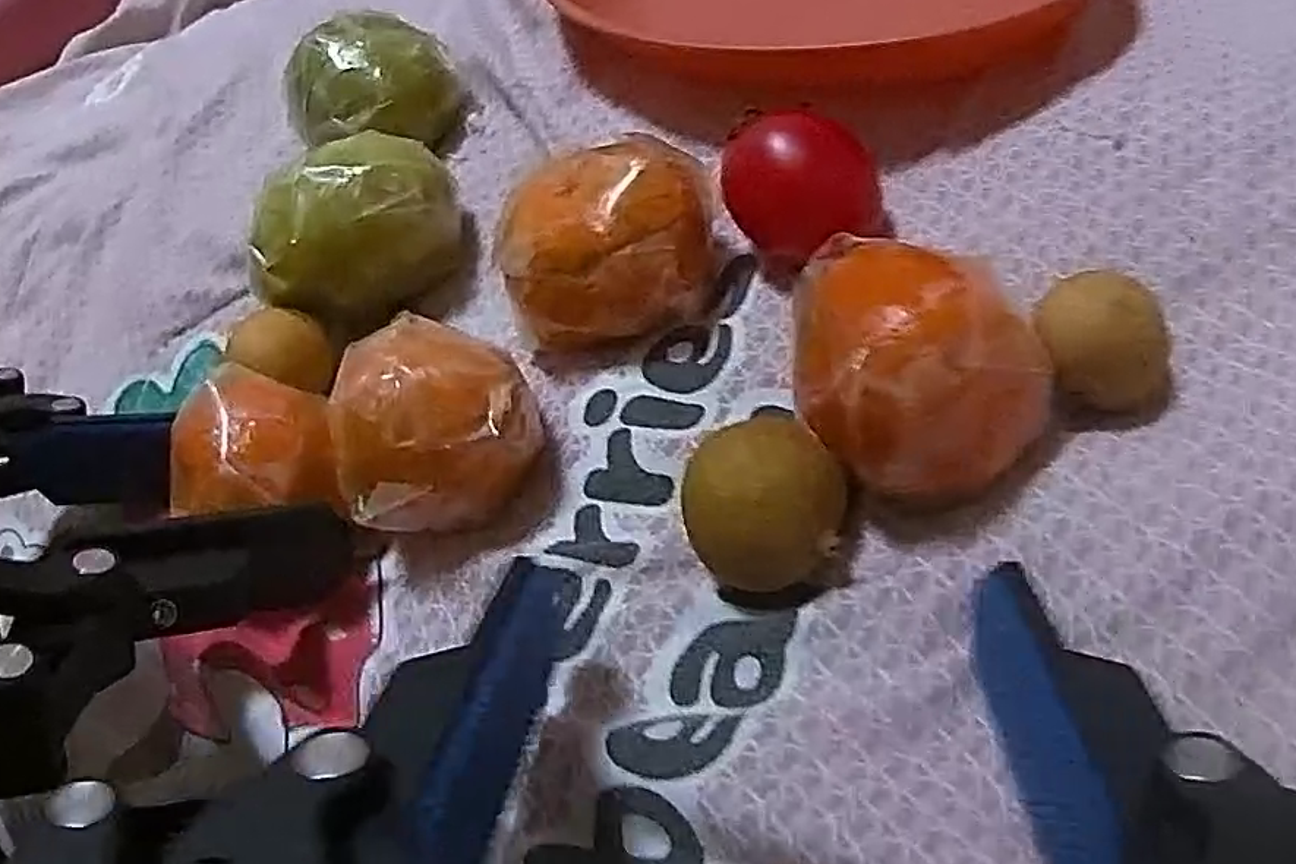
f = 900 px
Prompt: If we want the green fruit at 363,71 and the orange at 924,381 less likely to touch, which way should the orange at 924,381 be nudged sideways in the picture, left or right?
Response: right

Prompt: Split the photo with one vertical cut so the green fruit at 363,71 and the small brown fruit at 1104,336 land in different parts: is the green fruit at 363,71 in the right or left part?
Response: left

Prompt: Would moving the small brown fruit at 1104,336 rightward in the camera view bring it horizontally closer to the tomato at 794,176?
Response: no

